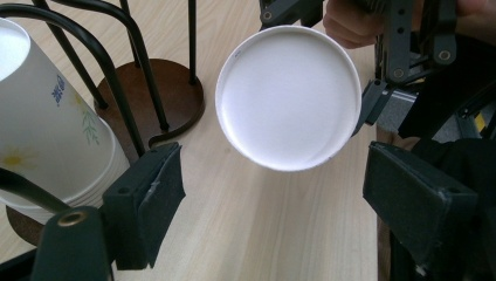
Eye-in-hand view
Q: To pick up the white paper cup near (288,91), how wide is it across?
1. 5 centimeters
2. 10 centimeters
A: 1.
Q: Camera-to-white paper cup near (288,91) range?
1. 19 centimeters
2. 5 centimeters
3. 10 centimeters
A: 3.
